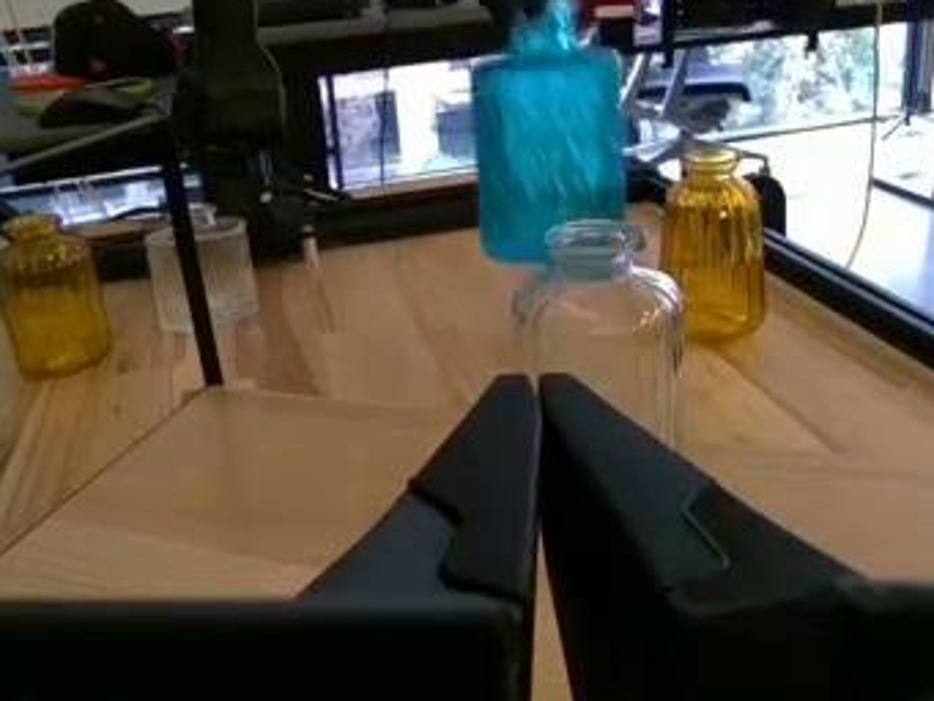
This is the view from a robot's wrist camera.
**Question:** From the image, estimate how long the amber vase located at x=42, y=272 really is. In centimeters, please. Leave out the unit.
**Answer:** 10.3

